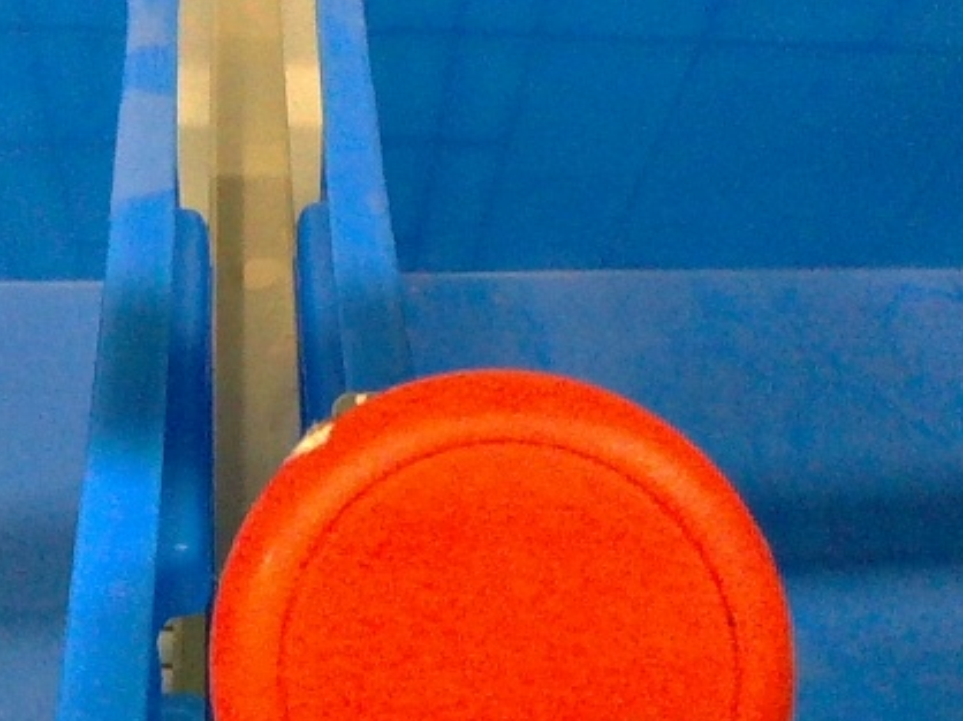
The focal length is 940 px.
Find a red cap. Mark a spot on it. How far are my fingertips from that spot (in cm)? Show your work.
Where the fingertips would meet: at (456, 604), depth ≈ 10.0 cm
Red cap: at (501, 630), depth ≈ 6.4 cm
Forward = object depth - fingertip depth = 6.4 - 10.0 = -3.6 cm
Right of the fingertips ≈ 0.0 cm
Down from the fingertips ≈ -0.7 cm
Distance = sqrt(forward^2 + right^2 + down^2) = sqrt((-3.6)^2 + 0.0^2 + (-0.7)^2) = 3.7 cm
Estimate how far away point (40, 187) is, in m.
0.355
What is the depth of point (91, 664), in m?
0.159
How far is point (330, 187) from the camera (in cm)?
23.7
